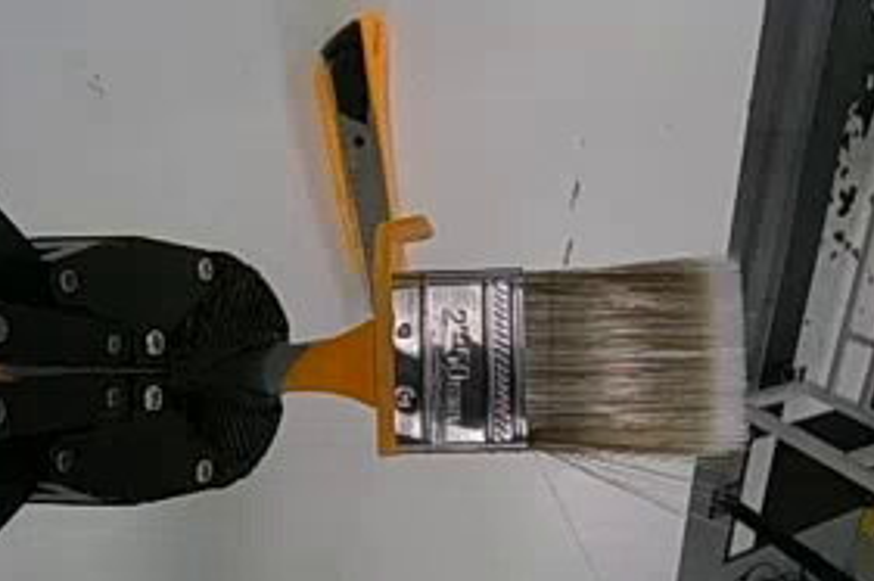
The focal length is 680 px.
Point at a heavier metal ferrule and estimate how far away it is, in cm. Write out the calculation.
Pixel: (458, 309)
Endpoints: (457, 275), (462, 449)
Apparent size = sqrt((462 - 457)**2 + (449 - 275)**2) = 174 px
Real size ~ 4.7 cm
Distance = focal length * real size / apparent size = 680 * 4.7 / 174 = 18.4 cm
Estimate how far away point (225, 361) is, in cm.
16.5
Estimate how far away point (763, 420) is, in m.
1.574
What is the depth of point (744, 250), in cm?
157.0
